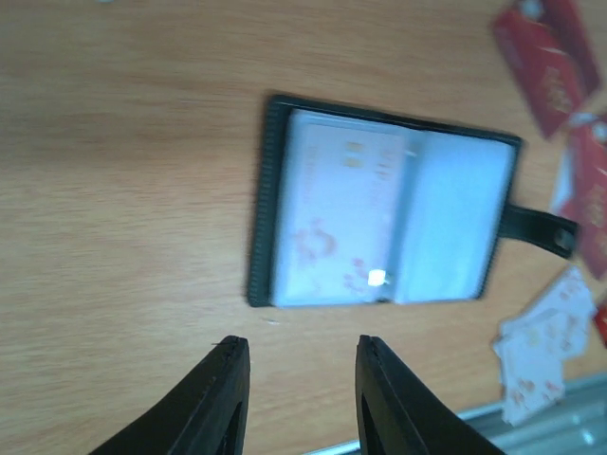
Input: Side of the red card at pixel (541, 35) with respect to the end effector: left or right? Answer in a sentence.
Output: The side of the gripper that the red card at pixel (541, 35) is on is the right.
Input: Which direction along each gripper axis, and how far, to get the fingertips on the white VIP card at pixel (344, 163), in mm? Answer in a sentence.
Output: Reaching the white VIP card at pixel (344, 163) means the fingers travel 19mm to the right, 20mm up and 103mm forward.
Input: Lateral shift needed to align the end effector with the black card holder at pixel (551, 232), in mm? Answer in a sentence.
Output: To line the gripper up with the black card holder, it needs to move 140mm to the right.
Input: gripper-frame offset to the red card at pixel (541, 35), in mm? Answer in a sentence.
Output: In the end effector's own frame, reaching the red card at pixel (541, 35) takes a move of 132mm to the right, 78mm up and 164mm forward.
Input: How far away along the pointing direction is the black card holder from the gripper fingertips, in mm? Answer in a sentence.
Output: The along-axis distance from the fingertips to the black card holder works out to 117mm.
